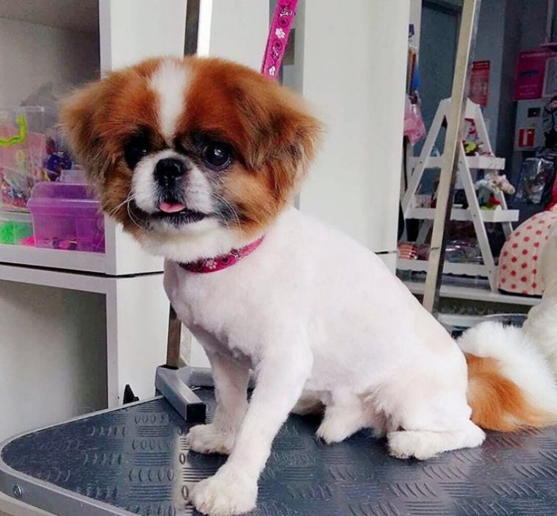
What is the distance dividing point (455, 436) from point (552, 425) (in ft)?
0.67

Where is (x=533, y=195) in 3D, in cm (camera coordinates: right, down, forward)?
(82, -20, 210)

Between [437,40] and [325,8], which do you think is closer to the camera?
[325,8]

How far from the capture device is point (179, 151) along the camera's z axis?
62 centimetres

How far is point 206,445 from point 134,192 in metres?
0.33

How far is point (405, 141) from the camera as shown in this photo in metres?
2.02

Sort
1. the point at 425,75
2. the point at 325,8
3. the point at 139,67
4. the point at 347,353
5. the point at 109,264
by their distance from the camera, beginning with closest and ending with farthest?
1. the point at 139,67
2. the point at 347,353
3. the point at 109,264
4. the point at 325,8
5. the point at 425,75

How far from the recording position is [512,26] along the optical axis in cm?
220

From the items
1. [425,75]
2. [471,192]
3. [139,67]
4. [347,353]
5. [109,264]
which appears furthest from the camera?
[425,75]

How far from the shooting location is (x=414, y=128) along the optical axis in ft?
6.48

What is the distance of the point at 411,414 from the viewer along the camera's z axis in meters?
0.79

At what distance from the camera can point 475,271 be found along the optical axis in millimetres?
1889

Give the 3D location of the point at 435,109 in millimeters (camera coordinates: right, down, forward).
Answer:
(570, -538, 2373)

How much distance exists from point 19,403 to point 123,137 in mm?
901

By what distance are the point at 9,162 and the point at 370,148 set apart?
77cm

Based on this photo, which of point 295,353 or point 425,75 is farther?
point 425,75

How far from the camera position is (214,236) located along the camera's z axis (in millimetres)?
658

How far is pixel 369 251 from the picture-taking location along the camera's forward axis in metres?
0.82

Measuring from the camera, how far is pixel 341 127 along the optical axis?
1405 mm

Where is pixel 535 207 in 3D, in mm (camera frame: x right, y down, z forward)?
(830, -163, 2111)

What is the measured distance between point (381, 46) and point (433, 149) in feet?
2.06

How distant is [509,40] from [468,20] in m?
1.12

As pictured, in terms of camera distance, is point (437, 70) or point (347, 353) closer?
point (347, 353)
